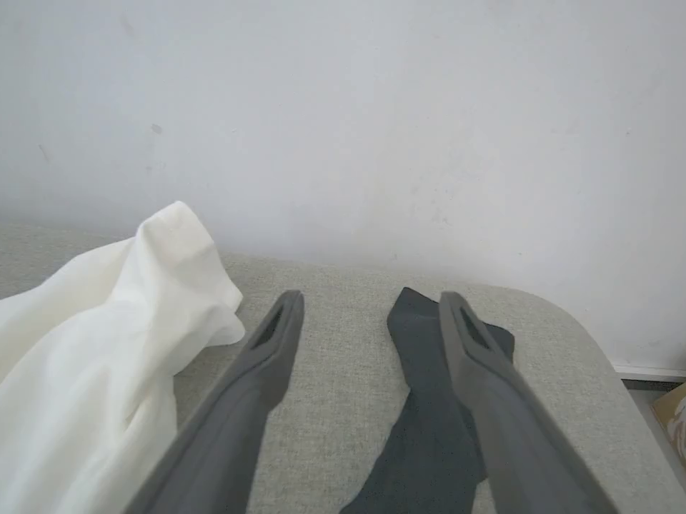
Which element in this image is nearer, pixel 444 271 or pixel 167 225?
pixel 167 225

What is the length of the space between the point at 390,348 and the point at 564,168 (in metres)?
0.286

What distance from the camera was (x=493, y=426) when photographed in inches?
2.67

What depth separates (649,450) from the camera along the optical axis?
0.743 ft

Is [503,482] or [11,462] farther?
[11,462]

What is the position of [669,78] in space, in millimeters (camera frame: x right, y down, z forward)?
(303, -167, 291)

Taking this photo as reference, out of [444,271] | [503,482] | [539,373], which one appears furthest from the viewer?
[444,271]

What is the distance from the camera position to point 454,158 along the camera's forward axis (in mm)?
361

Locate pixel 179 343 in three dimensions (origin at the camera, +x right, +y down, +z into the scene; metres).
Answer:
(-0.084, 0.044, 0.187)

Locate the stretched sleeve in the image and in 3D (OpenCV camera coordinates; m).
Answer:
(430,414), at (0.055, 0.099, 0.215)

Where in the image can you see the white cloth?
(94, 320)

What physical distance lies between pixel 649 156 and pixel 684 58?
0.099m

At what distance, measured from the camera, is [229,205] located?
414 mm

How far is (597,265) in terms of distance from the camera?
0.451 meters

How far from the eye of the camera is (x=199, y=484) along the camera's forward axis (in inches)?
2.23

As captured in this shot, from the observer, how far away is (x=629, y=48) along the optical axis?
0.914 ft

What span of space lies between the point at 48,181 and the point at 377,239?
37.3 cm

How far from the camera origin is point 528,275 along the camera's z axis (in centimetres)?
47.0

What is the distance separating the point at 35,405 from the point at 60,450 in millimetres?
30
